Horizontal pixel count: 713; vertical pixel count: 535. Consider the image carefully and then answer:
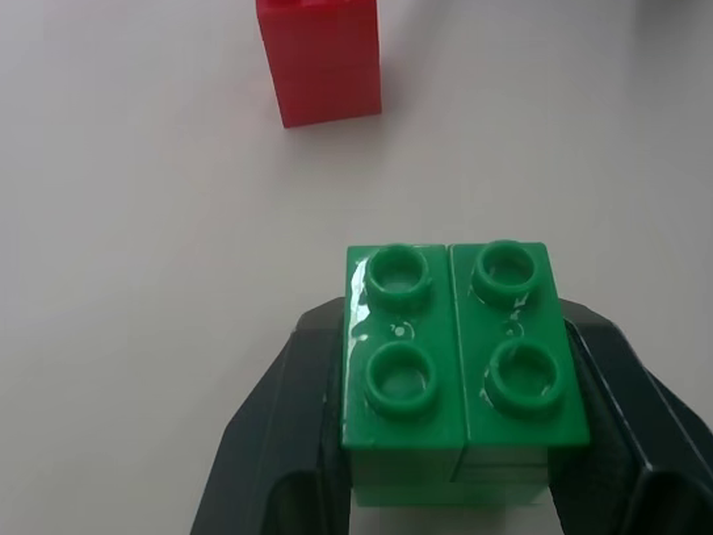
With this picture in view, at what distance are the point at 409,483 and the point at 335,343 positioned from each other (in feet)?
0.079

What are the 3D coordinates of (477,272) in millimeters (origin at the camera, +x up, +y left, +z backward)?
(-1, -17, -74)

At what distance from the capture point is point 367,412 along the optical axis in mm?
67

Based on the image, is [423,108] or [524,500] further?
[423,108]

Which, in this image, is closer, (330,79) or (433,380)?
(433,380)

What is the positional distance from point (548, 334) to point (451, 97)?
0.109m

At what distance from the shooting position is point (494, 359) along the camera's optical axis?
2.61 inches

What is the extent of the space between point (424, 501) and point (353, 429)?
3.0cm

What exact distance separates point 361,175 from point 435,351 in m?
0.084

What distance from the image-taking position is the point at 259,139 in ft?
0.524

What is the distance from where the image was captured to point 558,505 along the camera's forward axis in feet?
0.245

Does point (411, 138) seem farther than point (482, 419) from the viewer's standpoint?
Yes

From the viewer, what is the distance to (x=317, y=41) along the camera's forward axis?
0.458 feet

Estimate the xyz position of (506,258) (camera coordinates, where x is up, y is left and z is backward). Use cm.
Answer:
(0.1, -2.3, -7.8)

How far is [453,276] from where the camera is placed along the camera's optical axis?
78 mm

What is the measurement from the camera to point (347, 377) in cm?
7.0

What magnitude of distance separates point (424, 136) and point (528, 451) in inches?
4.23

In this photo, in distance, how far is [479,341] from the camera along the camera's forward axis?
71 mm

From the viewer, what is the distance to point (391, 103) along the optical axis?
0.163 meters

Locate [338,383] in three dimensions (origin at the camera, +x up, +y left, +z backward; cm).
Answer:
(-1.6, 0.2, -7.1)
